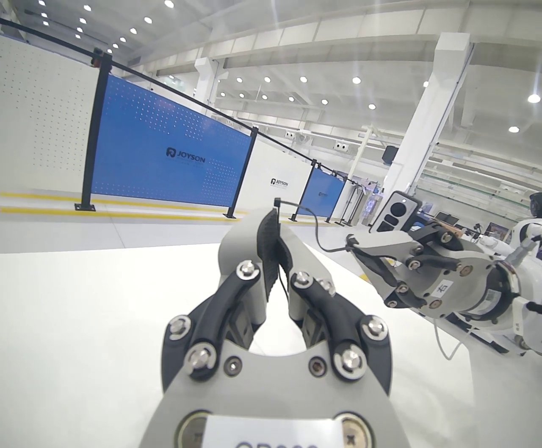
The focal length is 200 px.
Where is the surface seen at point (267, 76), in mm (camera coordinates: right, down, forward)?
(-245, -4147, 5559)

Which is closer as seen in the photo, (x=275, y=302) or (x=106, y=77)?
(x=275, y=302)

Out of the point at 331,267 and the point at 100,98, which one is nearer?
the point at 331,267

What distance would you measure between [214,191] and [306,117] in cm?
474.7

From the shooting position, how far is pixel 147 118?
1620 millimetres

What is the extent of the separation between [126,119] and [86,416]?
77.39 inches

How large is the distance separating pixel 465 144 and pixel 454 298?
6.230 metres

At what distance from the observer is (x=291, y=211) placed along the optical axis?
365.8 cm

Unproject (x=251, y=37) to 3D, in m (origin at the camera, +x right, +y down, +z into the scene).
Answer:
(-0.576, -4.360, 4.519)

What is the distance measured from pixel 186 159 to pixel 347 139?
197.06 inches

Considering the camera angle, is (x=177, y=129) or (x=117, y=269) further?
(x=177, y=129)

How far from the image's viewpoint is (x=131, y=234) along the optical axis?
62.73 inches

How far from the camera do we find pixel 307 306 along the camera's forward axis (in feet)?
0.269

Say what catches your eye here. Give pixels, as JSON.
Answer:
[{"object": "strap", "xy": [316, 231]}]

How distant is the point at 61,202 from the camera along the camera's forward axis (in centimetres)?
156.3

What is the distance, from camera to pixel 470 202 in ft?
14.948

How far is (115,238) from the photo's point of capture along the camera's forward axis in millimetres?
1464

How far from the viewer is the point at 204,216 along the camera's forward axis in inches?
97.24
